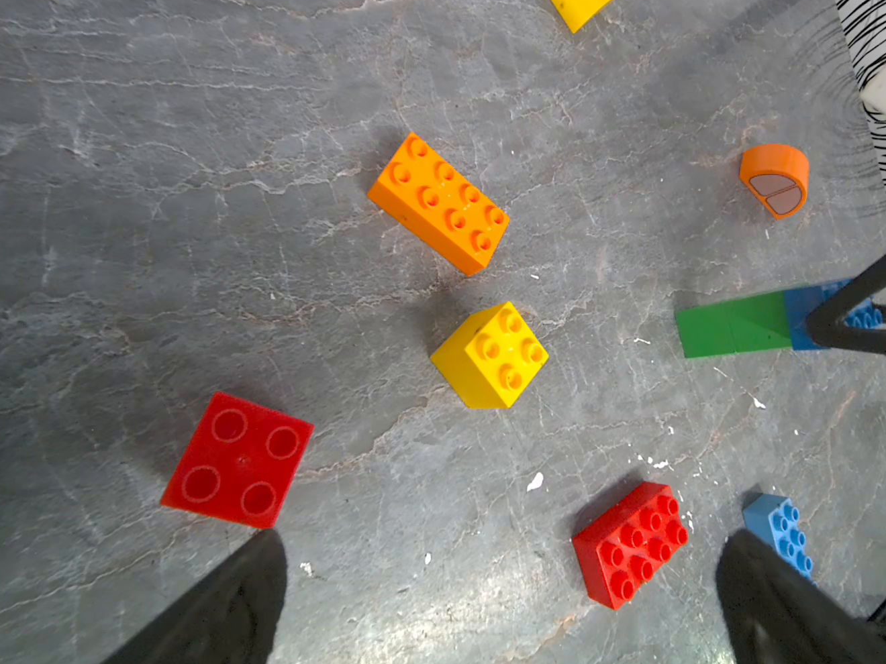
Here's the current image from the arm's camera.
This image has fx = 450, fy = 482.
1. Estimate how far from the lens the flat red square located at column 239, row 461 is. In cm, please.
14 centimeters.
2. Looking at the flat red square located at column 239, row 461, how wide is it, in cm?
3 centimeters.
